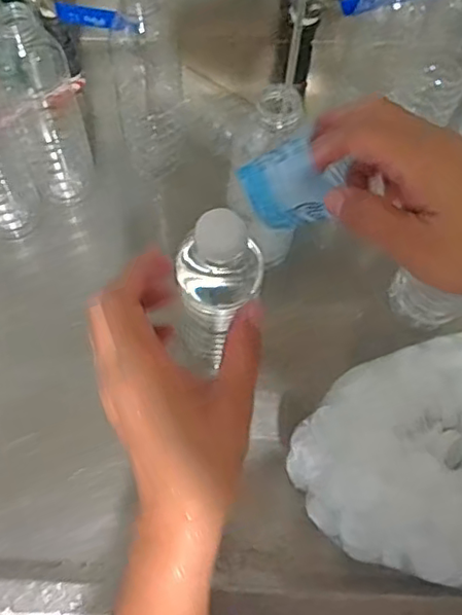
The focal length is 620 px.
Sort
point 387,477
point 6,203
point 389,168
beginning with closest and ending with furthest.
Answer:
point 389,168 → point 387,477 → point 6,203

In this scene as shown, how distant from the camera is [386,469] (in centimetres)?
45.7

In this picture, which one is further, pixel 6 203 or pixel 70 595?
pixel 6 203

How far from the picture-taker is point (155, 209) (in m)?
0.66

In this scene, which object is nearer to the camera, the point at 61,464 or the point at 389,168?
the point at 389,168

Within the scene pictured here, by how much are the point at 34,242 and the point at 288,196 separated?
0.37 meters

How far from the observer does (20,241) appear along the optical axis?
61.7cm

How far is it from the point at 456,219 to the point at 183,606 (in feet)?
0.74

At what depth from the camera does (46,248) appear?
2.077ft

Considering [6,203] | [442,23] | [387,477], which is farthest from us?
[6,203]

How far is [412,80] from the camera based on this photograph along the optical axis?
0.57 metres

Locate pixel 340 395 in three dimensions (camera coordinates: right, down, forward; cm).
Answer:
(8.7, 7.1, 50.7)

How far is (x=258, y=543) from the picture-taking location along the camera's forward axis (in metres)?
0.51

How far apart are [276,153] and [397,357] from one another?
252 millimetres

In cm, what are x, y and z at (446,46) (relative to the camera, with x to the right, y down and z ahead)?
(18.3, -22.3, 53.1)

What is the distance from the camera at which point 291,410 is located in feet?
1.78

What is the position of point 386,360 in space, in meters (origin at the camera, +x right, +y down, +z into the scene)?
(0.126, 0.043, 0.514)

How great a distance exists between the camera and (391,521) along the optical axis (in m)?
0.45

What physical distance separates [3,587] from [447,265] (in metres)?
0.39

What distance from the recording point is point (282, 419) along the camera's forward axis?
1.751 ft

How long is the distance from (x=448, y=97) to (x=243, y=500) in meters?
0.41

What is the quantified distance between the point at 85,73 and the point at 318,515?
0.51 metres
